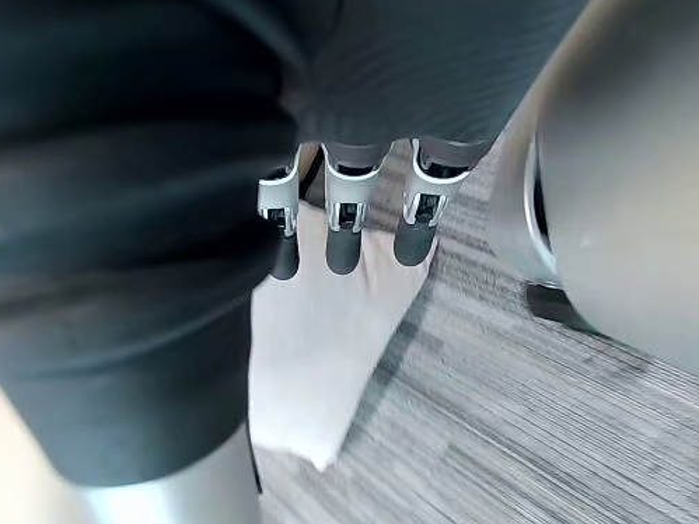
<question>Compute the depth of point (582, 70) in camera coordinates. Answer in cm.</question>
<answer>14.7</answer>
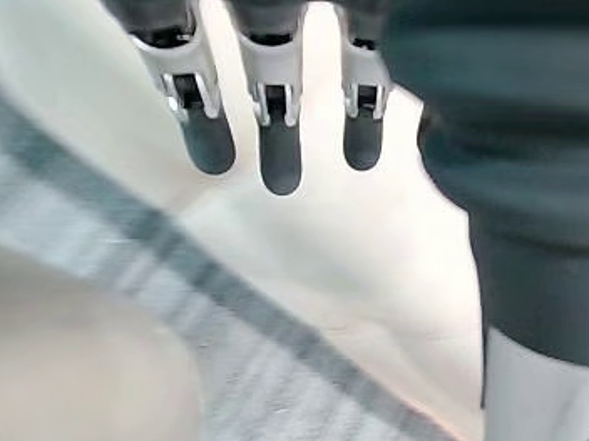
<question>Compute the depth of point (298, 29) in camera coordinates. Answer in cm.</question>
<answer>14.8</answer>
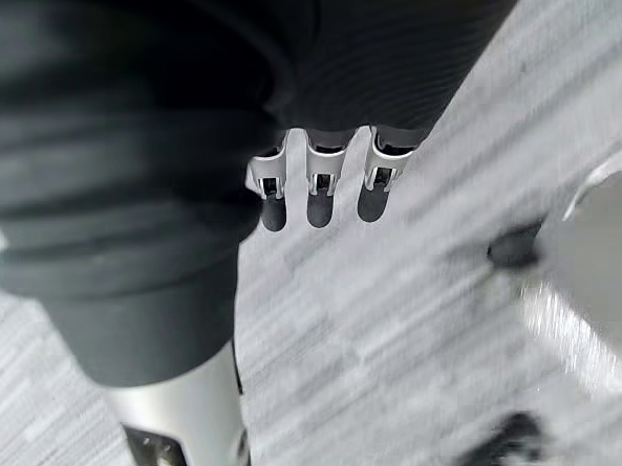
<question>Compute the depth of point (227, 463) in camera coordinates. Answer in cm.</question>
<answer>7.2</answer>
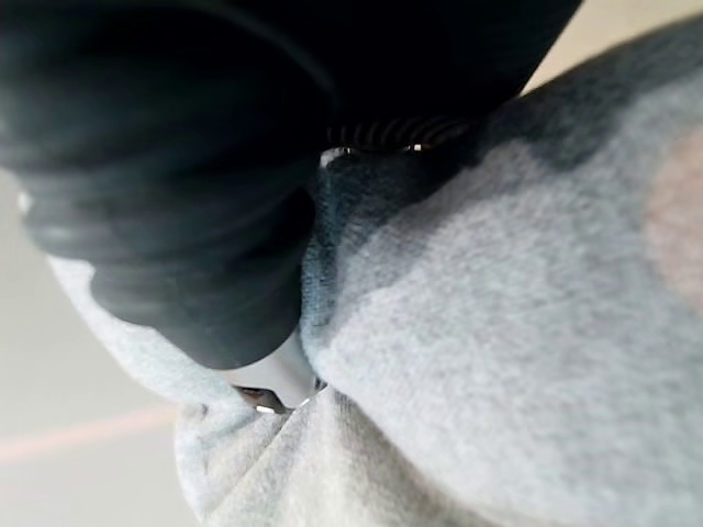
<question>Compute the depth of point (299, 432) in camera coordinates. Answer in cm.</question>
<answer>10.3</answer>
